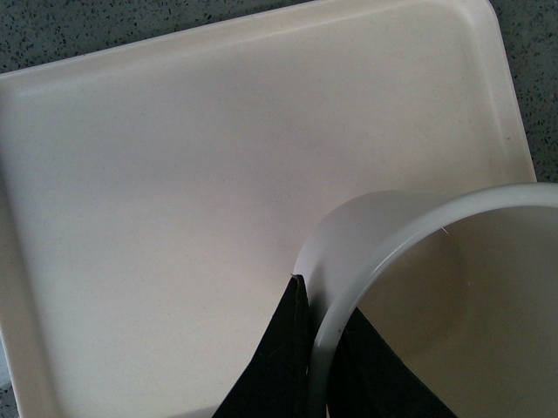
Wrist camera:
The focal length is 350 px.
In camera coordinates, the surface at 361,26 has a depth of 7.8 inches.
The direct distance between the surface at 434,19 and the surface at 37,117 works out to 9.2 inches.
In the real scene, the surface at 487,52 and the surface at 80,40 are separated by 9.1 inches, point to point.
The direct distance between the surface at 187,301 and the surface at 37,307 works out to 3.3 inches.
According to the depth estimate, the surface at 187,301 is 7.6 inches from the camera.
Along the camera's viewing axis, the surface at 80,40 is 7.7 inches out.
